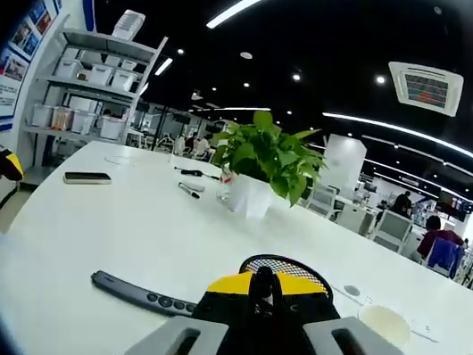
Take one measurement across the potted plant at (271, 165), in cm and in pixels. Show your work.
Actual size: about 25.7 cm
Edges: (254, 116), (282, 197)
Size in pixels = sqrt((282 - 254)^2 + (197 - 116)^2) = 86 px
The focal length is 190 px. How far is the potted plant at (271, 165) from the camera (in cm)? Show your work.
Depth = focal length * actual size / size in pixels = 190 * 25.7 / 86 = 56.8 cm
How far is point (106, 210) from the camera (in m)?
0.303
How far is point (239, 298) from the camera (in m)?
0.076
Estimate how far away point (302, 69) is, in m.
2.774
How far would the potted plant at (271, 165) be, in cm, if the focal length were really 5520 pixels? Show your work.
Depth = focal length * actual size / size in pixels = 5520 * 25.7 / 86 = 1649.6 cm
